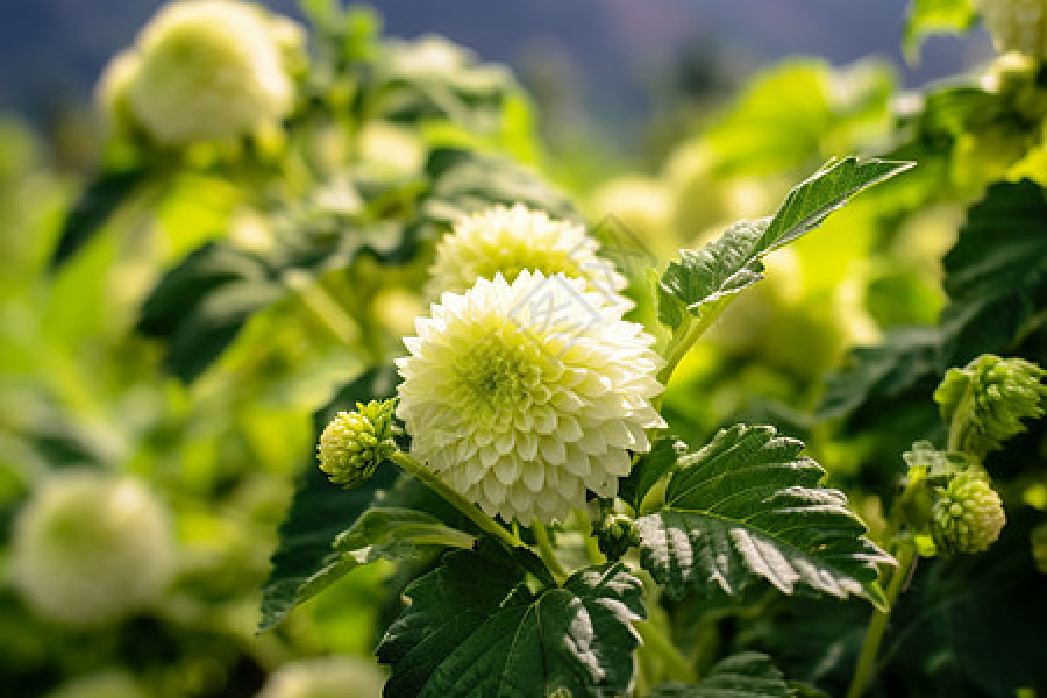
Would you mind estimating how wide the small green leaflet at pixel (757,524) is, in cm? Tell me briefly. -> It's about 4.5 cm across.
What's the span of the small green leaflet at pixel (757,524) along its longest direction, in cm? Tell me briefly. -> 6.8 cm end to end.
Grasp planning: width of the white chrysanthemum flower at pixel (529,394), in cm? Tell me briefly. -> I'd estimate 6.9 cm.
